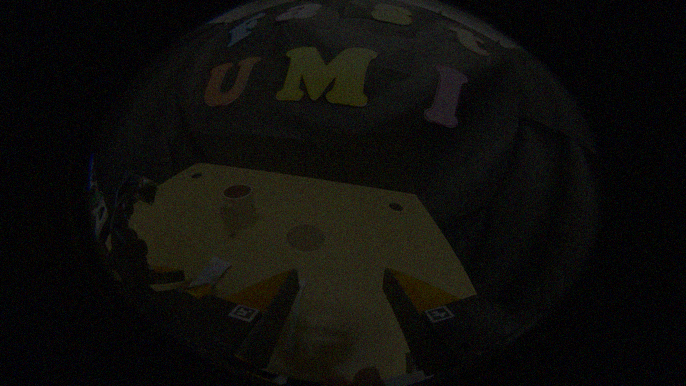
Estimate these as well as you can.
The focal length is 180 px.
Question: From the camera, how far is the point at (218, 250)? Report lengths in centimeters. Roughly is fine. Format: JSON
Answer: {"answer_cm": 29}

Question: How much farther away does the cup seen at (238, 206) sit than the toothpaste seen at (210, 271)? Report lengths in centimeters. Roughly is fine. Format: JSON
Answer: {"answer_cm": 10}

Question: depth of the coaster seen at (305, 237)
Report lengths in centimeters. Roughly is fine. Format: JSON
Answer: {"answer_cm": 40}

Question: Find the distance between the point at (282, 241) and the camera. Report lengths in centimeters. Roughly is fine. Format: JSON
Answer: {"answer_cm": 37}

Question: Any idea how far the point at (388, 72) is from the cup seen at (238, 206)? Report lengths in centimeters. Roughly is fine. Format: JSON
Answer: {"answer_cm": 68}

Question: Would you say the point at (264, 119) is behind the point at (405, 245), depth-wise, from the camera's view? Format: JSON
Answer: {"answer": true}

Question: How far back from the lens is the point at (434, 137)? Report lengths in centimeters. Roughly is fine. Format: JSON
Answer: {"answer_cm": 56}

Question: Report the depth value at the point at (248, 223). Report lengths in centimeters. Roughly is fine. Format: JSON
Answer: {"answer_cm": 37}

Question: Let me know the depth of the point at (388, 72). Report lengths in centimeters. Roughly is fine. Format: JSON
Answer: {"answer_cm": 45}

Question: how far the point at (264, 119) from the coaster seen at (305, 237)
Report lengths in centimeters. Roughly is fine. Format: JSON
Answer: {"answer_cm": 54}

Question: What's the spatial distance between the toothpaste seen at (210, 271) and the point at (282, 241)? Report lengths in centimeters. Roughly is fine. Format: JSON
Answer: {"answer_cm": 19}

